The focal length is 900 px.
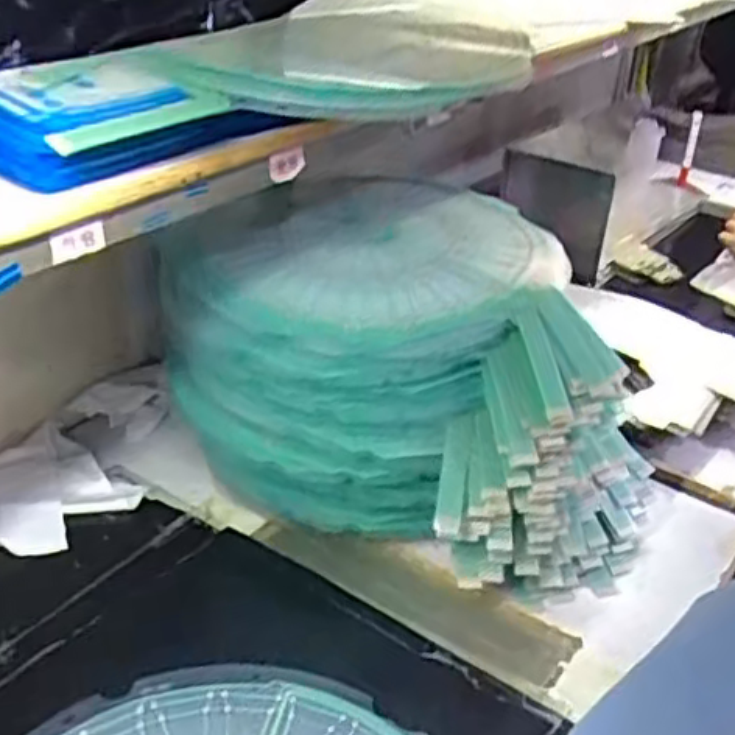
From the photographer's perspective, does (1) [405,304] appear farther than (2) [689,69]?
No

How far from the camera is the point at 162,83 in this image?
573mm

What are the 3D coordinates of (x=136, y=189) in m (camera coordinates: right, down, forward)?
(-0.146, -0.113, 0.576)

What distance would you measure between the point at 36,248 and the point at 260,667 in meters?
0.367

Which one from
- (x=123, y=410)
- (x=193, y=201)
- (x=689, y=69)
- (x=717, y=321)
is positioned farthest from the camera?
(x=689, y=69)

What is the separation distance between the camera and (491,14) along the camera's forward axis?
1.232m

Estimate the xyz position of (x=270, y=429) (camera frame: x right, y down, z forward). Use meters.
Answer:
(-0.085, 0.054, 0.787)

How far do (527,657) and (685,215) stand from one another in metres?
1.043

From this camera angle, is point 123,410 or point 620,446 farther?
point 123,410

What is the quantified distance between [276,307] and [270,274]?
4.4 centimetres

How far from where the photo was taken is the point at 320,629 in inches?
28.98

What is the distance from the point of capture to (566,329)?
2.598 ft

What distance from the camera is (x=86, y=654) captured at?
2.344 feet

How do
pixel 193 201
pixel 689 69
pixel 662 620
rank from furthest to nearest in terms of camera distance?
1. pixel 689 69
2. pixel 662 620
3. pixel 193 201

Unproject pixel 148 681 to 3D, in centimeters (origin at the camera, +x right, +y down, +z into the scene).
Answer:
(-16.5, 23.8, 68.5)

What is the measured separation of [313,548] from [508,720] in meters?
0.244

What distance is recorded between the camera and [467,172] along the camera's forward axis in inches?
57.14

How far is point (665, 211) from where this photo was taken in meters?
1.663

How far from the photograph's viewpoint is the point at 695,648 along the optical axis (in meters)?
0.309

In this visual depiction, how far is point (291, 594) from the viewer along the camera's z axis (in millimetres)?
778

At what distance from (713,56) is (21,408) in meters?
1.592

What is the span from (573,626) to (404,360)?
0.269 m
